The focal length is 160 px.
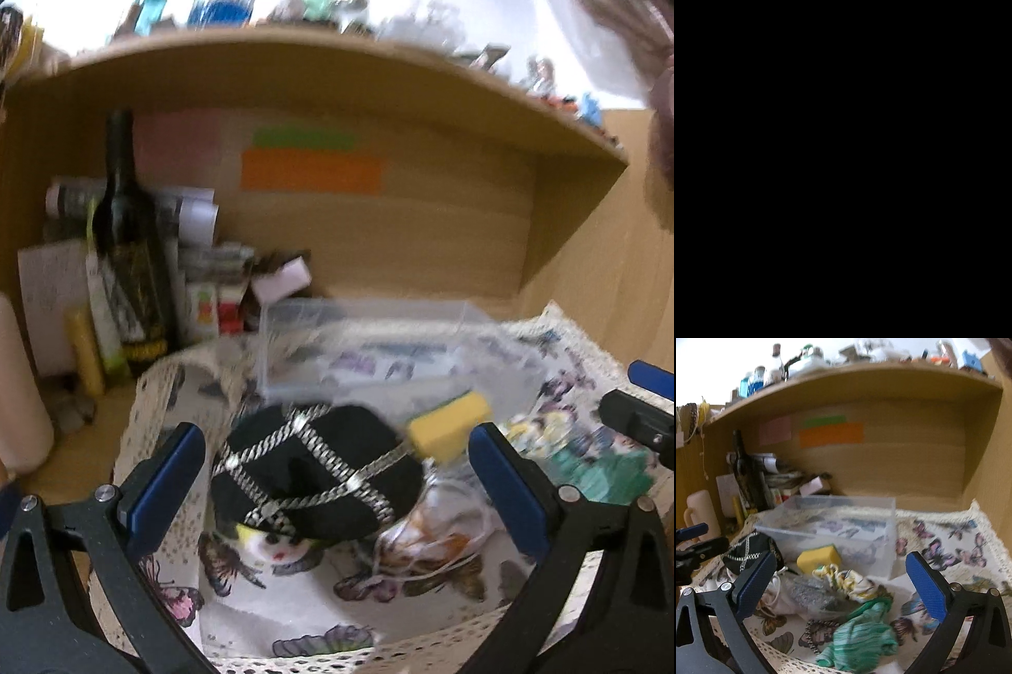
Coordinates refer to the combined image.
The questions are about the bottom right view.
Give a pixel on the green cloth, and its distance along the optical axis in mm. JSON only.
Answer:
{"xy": [862, 637], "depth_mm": 101}

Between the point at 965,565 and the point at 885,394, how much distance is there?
42.1cm

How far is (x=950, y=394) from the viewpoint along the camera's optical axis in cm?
24.7

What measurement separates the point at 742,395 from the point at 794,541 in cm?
39.4

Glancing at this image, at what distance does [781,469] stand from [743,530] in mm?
213

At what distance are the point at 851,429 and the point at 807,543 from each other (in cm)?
34.9

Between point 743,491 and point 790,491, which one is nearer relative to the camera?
point 743,491

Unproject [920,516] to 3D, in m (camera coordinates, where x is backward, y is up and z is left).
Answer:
(-0.382, -0.026, -0.200)

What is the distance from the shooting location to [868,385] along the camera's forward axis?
262mm

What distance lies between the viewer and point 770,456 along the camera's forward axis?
15.28 inches

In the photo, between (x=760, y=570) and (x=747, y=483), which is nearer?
(x=760, y=570)

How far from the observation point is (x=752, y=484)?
14.93 inches

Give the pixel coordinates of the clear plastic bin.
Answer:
(834,529)

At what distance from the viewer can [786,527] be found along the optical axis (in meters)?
0.401

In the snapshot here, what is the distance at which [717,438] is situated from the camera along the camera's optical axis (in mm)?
375

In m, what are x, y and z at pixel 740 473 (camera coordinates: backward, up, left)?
(-0.359, 0.091, 0.281)

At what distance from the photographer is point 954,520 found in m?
0.335

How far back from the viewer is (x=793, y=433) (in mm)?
475

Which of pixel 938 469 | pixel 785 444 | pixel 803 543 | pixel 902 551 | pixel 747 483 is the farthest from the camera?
pixel 785 444
